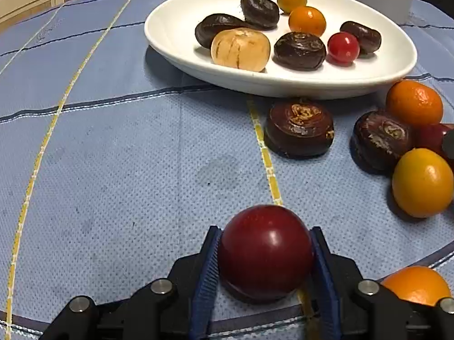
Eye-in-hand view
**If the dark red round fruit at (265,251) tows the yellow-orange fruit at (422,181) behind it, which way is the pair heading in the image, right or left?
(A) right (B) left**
B

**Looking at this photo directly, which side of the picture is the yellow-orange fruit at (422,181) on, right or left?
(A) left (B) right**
B

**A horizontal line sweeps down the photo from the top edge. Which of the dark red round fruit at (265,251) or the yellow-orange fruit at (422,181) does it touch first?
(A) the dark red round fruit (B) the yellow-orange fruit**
B

